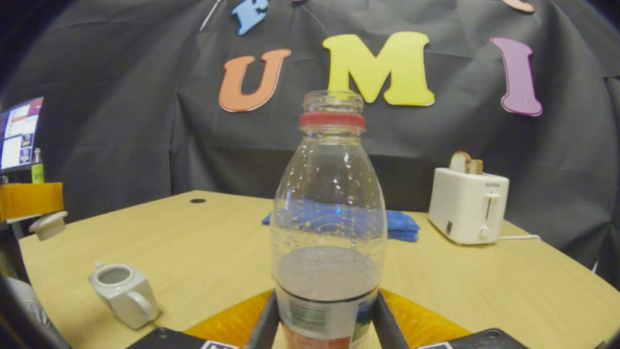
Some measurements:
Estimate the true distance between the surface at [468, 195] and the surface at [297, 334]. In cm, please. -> 42.4
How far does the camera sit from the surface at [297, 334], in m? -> 0.101
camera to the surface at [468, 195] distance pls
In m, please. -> 0.376
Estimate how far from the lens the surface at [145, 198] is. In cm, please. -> 98.5
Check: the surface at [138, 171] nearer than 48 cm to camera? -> no
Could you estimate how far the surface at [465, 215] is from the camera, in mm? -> 381
